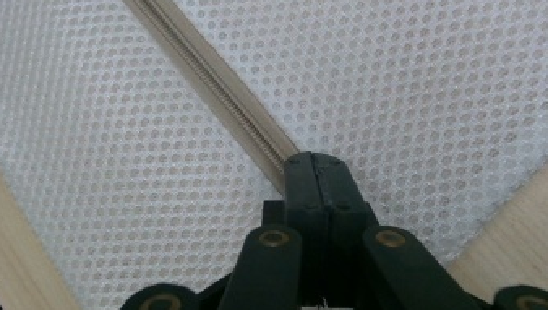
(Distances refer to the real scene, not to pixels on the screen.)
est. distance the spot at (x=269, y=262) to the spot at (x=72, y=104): 0.11 meters
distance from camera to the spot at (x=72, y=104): 0.13 meters
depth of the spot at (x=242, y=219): 0.10 meters
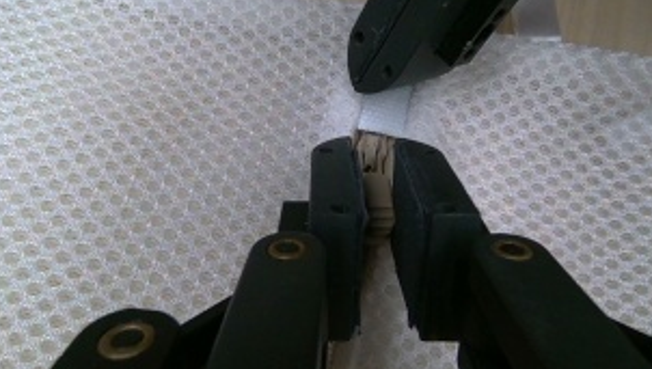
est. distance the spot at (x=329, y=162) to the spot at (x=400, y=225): 0.02 meters
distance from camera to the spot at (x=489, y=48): 0.12 meters
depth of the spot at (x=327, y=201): 0.08 meters
